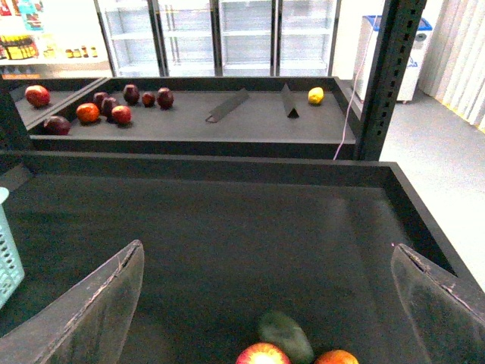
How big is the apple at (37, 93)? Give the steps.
Physical size ≈ 10.0 cm
Endpoints: (37, 85), (37, 107)
Apparent size = 107 − 85 = 22 px
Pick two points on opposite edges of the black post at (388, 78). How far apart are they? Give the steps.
Physical size ≈ 7.5 cm
Endpoints: (370, 73), (401, 82)
Apparent size = √((401 − 370)² + (82 − 73)²) = 32 px
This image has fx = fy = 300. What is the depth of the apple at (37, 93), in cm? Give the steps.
Depth = focal length × physical size ÷ apparent size = 300 × 10.0 ÷ 22 = 136.4 cm
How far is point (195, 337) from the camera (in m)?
0.489
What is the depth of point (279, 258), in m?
0.633
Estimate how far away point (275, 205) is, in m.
0.784
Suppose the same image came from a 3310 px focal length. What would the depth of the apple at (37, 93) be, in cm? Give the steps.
Depth = focal length × physical size ÷ apparent size = 3310 × 10.0 ÷ 22 = 1504.5 cm
